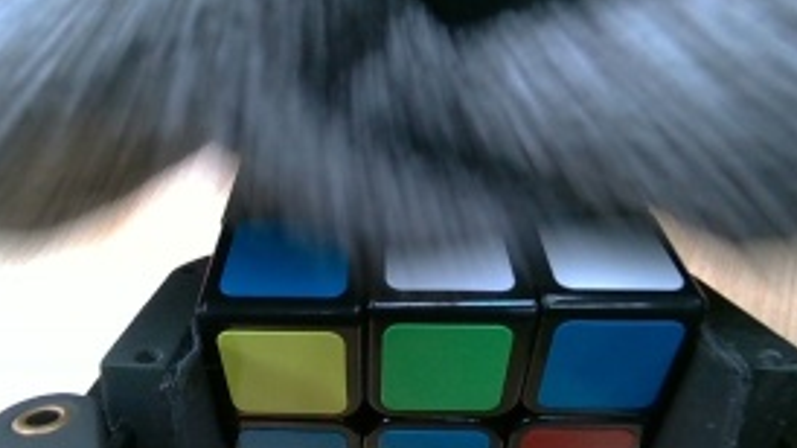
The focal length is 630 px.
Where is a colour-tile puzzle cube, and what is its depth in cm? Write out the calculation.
Location: (440, 382)
Endpoints: (214, 388), (665, 398)
Size in the image = √((665 - 214)² + (398 - 388)²) = 451 px
True size ≈ 6.0 cm
Depth = focal length × true size / size in the image = 630 × 6.0 / 451 = 8.4 cm
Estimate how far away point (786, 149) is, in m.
0.080
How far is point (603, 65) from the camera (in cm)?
8.1
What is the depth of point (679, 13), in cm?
7.9
